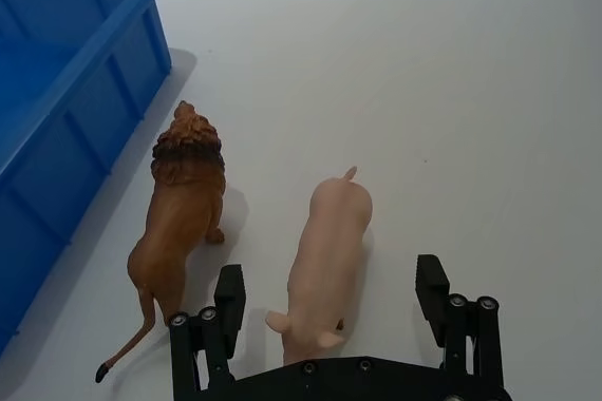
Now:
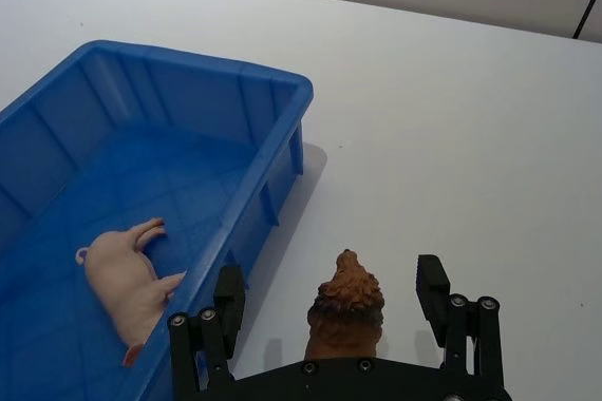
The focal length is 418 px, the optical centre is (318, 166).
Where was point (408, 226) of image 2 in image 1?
[273, 112]
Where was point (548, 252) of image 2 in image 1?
[401, 124]
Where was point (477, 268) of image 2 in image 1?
[336, 141]
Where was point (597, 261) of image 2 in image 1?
[442, 127]
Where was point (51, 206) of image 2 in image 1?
out of view
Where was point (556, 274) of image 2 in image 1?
[406, 140]
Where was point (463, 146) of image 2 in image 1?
[329, 44]
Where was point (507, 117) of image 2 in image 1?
[372, 19]
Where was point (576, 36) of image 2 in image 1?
out of view
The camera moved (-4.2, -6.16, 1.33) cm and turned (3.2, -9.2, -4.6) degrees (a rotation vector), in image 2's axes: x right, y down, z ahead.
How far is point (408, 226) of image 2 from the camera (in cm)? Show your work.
In image 1: (273, 112)
Lens distortion: small
Without the rotation = (273, 112) rotated by (-3.2, 9.2, 4.6) degrees = (344, 135)
Parallax in y = 135 - 226 = -91 px
Pixels from centre = 135 - 166 = -31 px
Depth = (focal length * move down - pixels from centre * move ahead) / parallax = (418 * (-6.16) - (-31) * 1.33) / (-91) = (-2574.88 - (-41.23)) / (-91) = -2533.65 / (-91) = 27.8 cm
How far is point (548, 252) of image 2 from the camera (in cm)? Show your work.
In image 1: (401, 124)
Lens distortion: small
Without the rotation = (401, 124) rotated by (-3.2, 9.2, 4.6) degrees = (476, 156)
Parallax in y = 156 - 252 = -96 px
Pixels from centre = 156 - 166 = -10 px
Depth = (focal length * move down - pixels from centre * move ahead) / parallax = (418 * (-6.16) - (-10) * 1.33) / (-96) = (-2574.88 - (-13.3)) / (-96) = -2561.58 / (-96) = 26.7 cm
